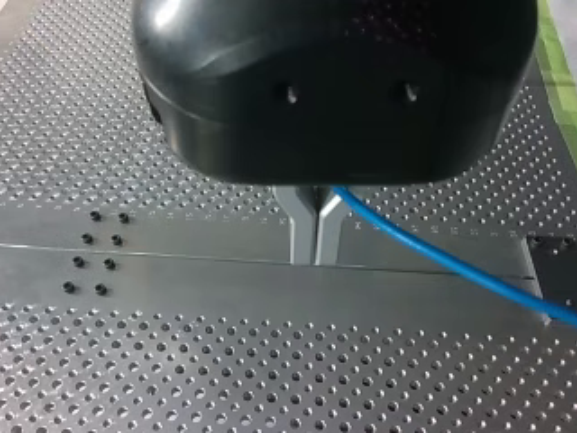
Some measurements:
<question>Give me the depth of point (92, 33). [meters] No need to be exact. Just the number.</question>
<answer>0.80</answer>
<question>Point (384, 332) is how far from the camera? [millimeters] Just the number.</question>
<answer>495</answer>
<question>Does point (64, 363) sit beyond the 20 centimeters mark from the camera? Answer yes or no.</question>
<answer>yes</answer>
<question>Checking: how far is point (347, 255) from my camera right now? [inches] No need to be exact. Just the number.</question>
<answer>22</answer>
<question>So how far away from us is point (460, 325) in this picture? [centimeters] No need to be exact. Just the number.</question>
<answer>50</answer>
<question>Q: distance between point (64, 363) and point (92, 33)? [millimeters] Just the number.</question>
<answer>527</answer>
